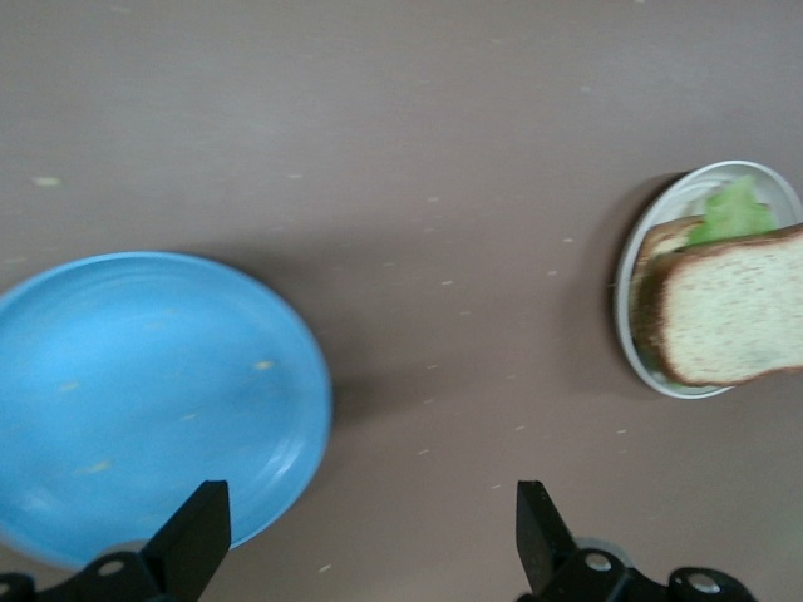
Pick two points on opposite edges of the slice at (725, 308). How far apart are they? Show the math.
Actual size ~ 11.2 cm
Endpoints: (712, 243), (740, 382)
Size in the image = sqrt((740 - 712)**2 + (382 - 243)**2) = 142 px
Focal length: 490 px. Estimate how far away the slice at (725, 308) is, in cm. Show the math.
Depth = focal length * actual size / size in the image = 490 * 11.2 / 142 = 38.6 cm
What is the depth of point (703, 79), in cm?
38.2
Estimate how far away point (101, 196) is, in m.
0.271
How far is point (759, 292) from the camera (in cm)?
36.9
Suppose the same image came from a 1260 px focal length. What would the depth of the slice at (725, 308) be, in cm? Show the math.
Depth = focal length * actual size / size in the image = 1260 * 11.2 / 142 = 99.4 cm
